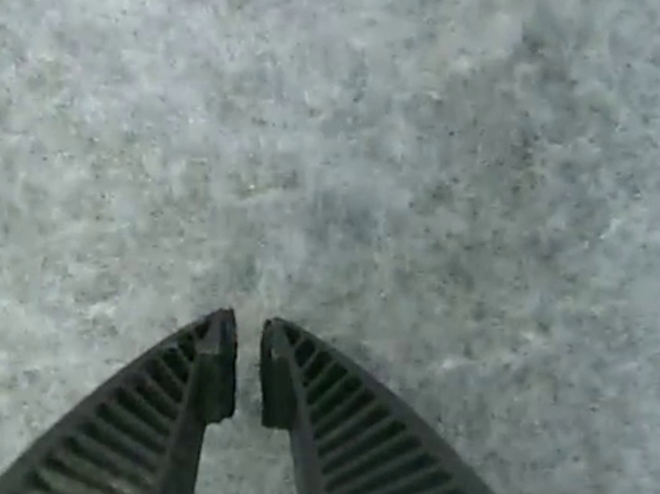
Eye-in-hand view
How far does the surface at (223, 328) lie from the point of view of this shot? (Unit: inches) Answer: Around 4.8 inches.
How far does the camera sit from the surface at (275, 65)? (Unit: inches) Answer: The camera is 5.7 inches from the surface at (275, 65).
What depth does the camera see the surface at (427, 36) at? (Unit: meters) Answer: Somewhere near 0.146 meters.
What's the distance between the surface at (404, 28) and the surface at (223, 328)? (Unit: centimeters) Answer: Approximately 7.3 centimeters.
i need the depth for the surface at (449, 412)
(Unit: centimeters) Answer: About 14.2 centimeters.
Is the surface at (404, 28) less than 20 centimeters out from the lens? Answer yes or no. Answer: Yes.
